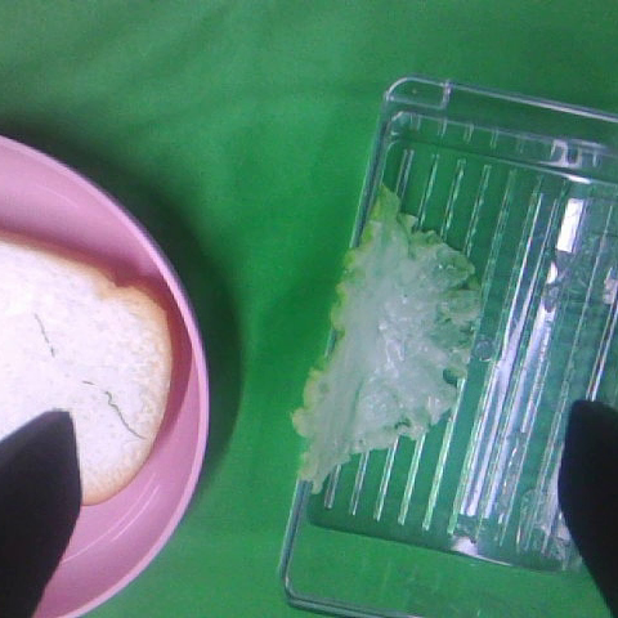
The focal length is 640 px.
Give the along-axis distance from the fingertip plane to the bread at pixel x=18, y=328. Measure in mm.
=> 123 mm
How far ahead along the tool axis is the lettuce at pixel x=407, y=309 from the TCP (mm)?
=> 144 mm
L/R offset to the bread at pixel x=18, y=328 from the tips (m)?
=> 0.109 m to the left
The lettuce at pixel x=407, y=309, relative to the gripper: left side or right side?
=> right
